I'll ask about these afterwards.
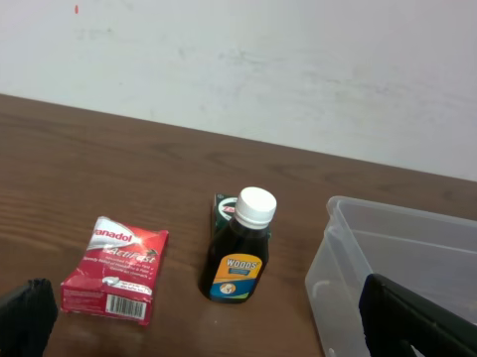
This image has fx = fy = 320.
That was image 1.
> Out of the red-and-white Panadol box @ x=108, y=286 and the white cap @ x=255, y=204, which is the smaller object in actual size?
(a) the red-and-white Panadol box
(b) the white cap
b
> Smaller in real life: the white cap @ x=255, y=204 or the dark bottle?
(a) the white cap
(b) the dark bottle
a
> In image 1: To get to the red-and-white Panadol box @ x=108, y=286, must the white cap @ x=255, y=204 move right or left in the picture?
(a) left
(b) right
a
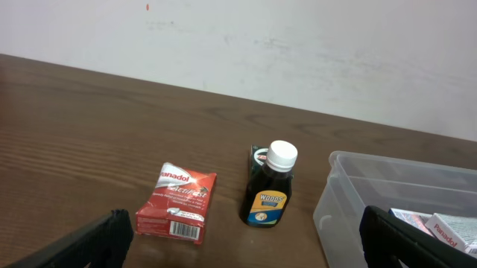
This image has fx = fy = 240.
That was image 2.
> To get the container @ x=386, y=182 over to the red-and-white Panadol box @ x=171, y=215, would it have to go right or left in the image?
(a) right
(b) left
b
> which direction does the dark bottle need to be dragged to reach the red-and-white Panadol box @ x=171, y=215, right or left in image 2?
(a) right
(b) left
b
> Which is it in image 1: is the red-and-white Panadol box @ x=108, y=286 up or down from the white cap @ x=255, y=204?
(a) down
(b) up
a
